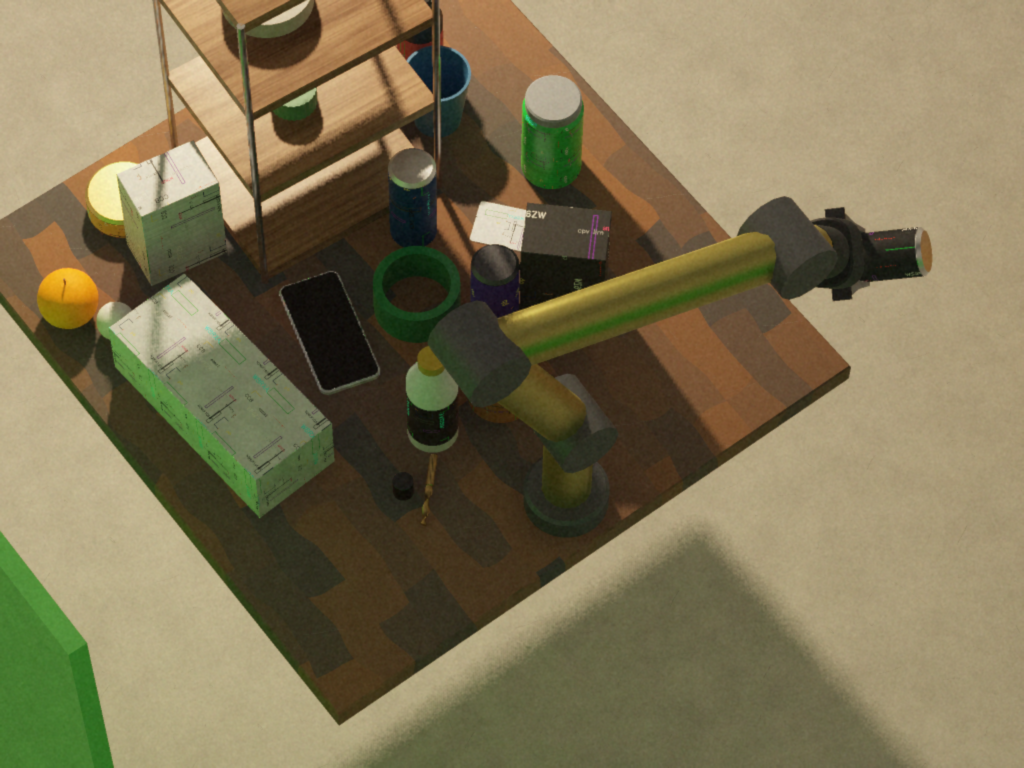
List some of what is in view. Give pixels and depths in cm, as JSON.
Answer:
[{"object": "can", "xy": [496, 279], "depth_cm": 382.3}, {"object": "box", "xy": [222, 395], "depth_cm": 380.3}]

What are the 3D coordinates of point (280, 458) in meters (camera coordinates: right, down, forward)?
(-0.245, 0.079, 3.766)

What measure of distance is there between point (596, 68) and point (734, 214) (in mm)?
315

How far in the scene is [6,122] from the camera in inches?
200.89

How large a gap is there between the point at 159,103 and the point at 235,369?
54.13 inches

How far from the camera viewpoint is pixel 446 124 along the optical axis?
4.05 metres

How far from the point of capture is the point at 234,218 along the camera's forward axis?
13.116 feet

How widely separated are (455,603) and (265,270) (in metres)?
0.45

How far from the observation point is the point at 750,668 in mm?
4689

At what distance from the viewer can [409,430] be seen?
385.8cm

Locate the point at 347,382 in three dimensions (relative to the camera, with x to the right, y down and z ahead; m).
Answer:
(-0.180, -0.002, 3.902)

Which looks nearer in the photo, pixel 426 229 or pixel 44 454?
pixel 426 229

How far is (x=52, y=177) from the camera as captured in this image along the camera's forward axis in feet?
16.59

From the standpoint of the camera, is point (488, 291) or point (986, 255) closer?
point (488, 291)

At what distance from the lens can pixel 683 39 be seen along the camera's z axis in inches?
204.20

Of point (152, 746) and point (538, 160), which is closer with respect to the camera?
point (538, 160)

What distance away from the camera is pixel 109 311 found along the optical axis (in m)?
3.90

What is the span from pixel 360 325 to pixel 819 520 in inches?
42.03
